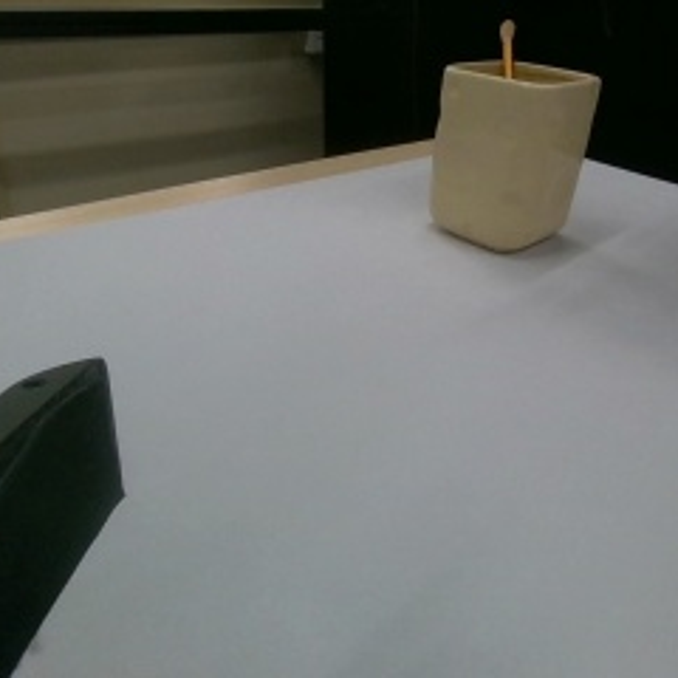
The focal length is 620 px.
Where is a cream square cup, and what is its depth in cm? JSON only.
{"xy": [512, 134], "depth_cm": 37.4}
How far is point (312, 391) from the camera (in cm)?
27.8
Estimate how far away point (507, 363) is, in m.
0.306
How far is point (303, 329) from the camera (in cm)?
32.4
